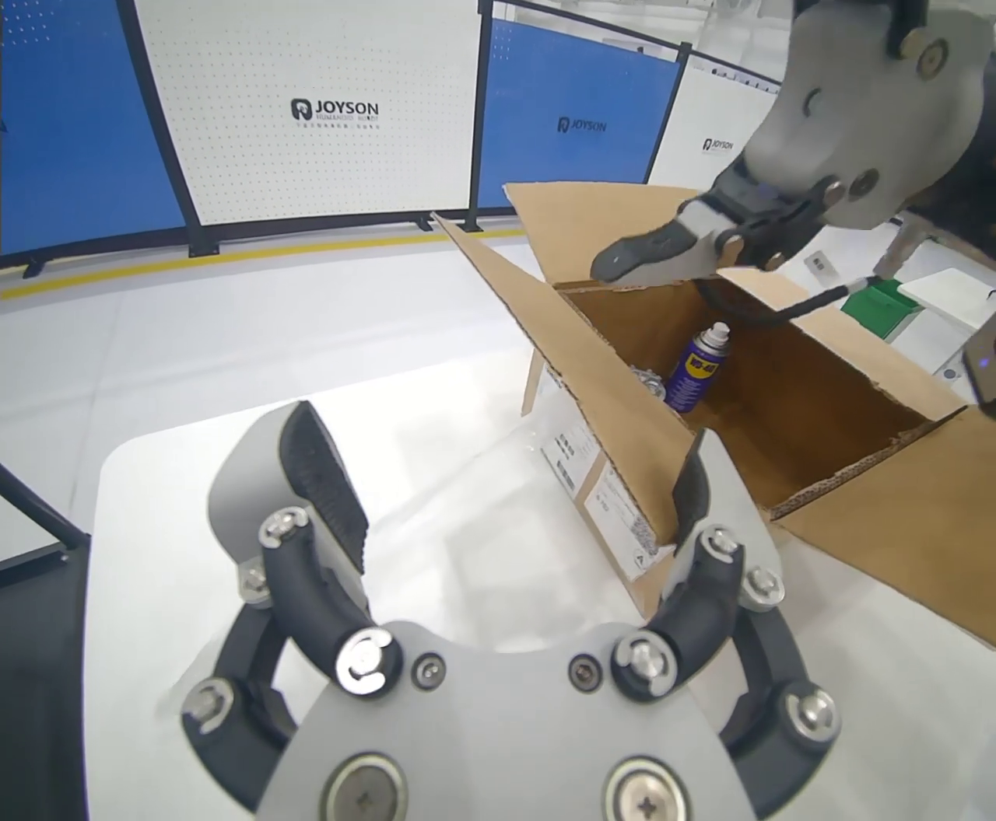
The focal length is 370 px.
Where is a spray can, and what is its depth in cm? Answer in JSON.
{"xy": [700, 360], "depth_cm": 41.4}
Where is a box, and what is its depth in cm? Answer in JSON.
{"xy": [849, 445], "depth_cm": 33.5}
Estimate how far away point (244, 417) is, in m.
0.371
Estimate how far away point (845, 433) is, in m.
0.335
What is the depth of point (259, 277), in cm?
173.0
